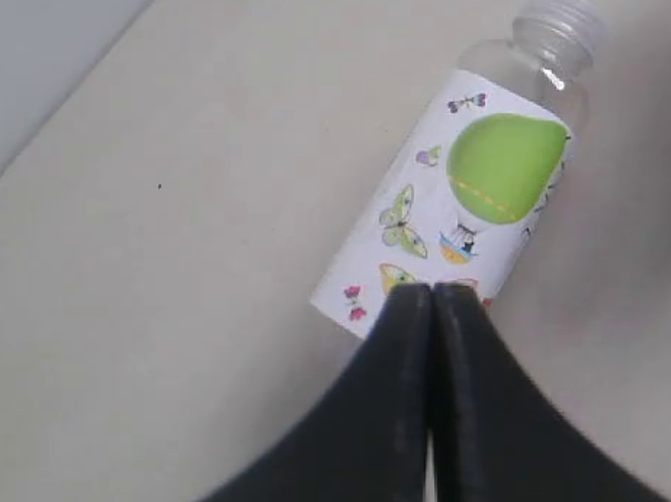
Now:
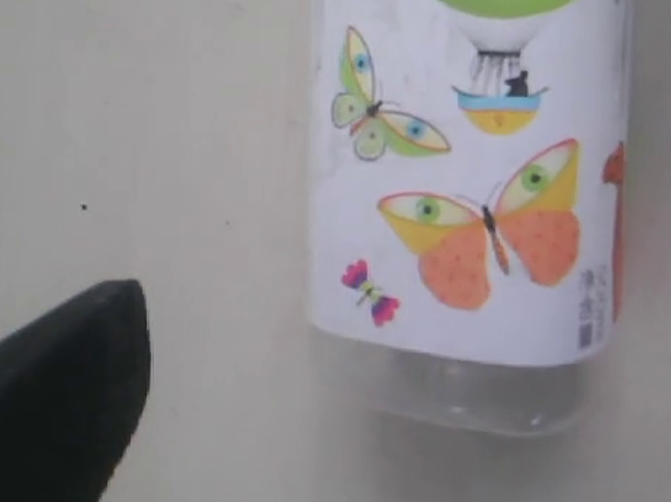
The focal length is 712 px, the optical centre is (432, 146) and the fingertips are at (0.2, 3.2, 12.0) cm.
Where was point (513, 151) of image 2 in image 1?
[451, 272]
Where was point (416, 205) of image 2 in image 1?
[398, 274]
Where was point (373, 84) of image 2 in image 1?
[407, 213]
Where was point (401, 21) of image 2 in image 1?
[434, 194]
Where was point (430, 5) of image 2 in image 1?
[449, 194]
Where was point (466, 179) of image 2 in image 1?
[426, 274]
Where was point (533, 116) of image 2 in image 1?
[466, 262]
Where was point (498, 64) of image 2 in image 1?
[464, 234]
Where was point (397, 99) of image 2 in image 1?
[414, 225]
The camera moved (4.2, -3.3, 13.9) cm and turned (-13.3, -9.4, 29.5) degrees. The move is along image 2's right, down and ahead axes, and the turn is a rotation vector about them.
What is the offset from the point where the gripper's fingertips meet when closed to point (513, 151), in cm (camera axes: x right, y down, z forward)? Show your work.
In image 1: (451, 272)
Lens distortion: small
With the camera's turn undone = (451, 272) rotated by (13.3, 9.4, -29.5) degrees = (583, 57)
Shift in y = 57 − 151 = -94 px
Pixels from centre = 57 − 146 = -89 px
Depth = (focal length × move down − pixels from centre × move ahead) / shift = (712 × (-3.3) − (-89) × 13.9) / (-94) = (-2349.6 − (-1237.1)) / (-94) = -1112.5 / (-94) = 11.8 cm
Right of the camera = (x − centre x) × depth / focal length = (513 − 432) × 11.8 / 712 = 1.3 cm
Down from the camera = (y − centre y) × depth / focal length = (151 − 146) × 11.8 / 712 = 0.1 cm
From the fingertips = (right, down, depth) − fingertips = (1.3, 0.1, 11.8) − (0.2, 3.2, 12.0) = (1.1, -3.1, -0.2) cm
Between the fingers? no
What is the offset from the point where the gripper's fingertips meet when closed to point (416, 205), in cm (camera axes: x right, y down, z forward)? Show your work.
In image 1: (398, 274)
Lens distortion: small
With the camera's turn undone = (398, 274) rotated by (13.3, 9.4, -29.5) degrees = (536, 85)
Shift in x = 536 − 416 = 120 px
Pixels from centre = 536 − 432 = 104 px
Depth = (focal length × move right − pixels from centre × move ahead) / shift = (712 × 4.2 − 104 × 13.9) / 120 = (2990.4 − 1445.6) / 120 = 1544.8 / 120 = 12.9 cm
Right of the camera = (x − centre x) × depth / focal length = (416 − 432) × 12.9 / 712 = -0.3 cm
Down from the camera = (y − centre y) × depth / focal length = (205 − 146) × 12.9 / 712 = 1.1 cm
From the fingertips = (right, down, depth) − fingertips = (-0.3, 1.1, 12.9) − (0.2, 3.2, 12.0) = (-0.5, -2.1, 0.9) cm
Between the fingers? no
